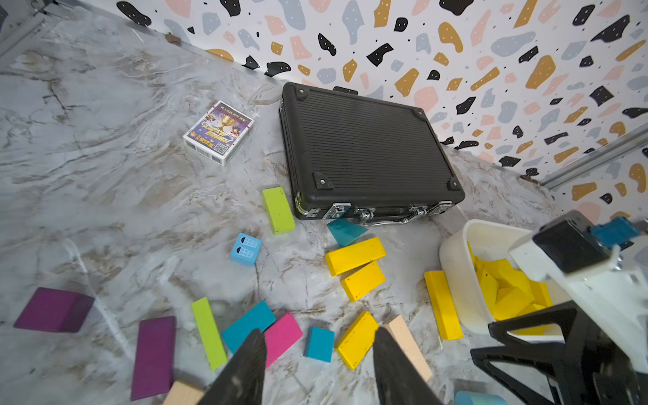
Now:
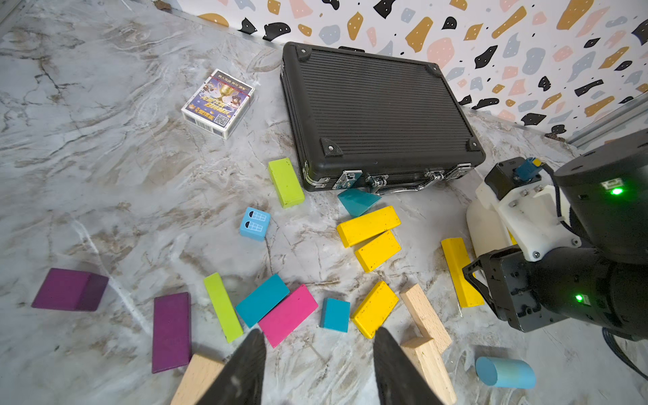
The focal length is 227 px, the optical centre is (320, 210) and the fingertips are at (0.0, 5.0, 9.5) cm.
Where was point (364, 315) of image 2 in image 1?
[347, 345]
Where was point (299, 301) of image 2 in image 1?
[284, 329]
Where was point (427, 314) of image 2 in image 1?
[409, 346]
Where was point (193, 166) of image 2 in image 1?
[190, 190]
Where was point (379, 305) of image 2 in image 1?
[362, 335]
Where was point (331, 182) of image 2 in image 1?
[321, 213]
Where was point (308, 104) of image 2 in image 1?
[303, 140]
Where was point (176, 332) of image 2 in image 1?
[159, 357]
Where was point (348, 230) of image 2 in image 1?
[335, 259]
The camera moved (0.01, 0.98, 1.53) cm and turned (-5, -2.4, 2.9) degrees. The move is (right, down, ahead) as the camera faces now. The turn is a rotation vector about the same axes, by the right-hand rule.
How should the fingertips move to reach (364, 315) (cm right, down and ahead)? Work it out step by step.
Match in image 1: (347, 345)
Lens distortion: small
With the camera's turn undone = (347, 345) rotated by (5, 2.4, -2.9) degrees = (361, 319)
Disparity in y = 319 - 315 = 4 px, too small to triangulate
Depth ≈ 26.0 cm
Right of the camera ≈ 5.1 cm
Down from the camera ≈ 11.2 cm
From the fingertips = (right, down, depth) - fingertips = (5.1, 11.2, 26.0) - (0.0, 5.0, 9.5) = (5.1, 6.2, 16.5) cm
Between the fingers? no
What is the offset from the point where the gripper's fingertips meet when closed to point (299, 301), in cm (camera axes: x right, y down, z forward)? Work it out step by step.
Match in image 1: (284, 329)
Lens distortion: small
With the camera's turn undone = (284, 329) rotated by (5, 2.4, -2.9) degrees = (300, 306)
Disparity in y = 306 - 301 = 5 px, too small to triangulate
Depth ≈ 24.5 cm
Right of the camera ≈ -2.2 cm
Down from the camera ≈ 9.2 cm
From the fingertips = (right, down, depth) - fingertips = (-2.2, 9.2, 24.5) - (0.0, 5.0, 9.5) = (-2.2, 4.2, 15.0) cm
Between the fingers? no
